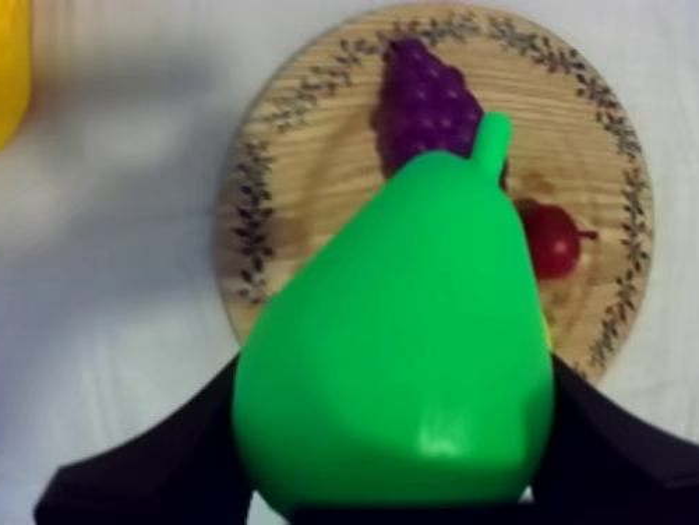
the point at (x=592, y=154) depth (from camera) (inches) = 15.1
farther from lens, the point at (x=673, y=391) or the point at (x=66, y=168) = point at (x=673, y=391)
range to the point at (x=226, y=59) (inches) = 13.1
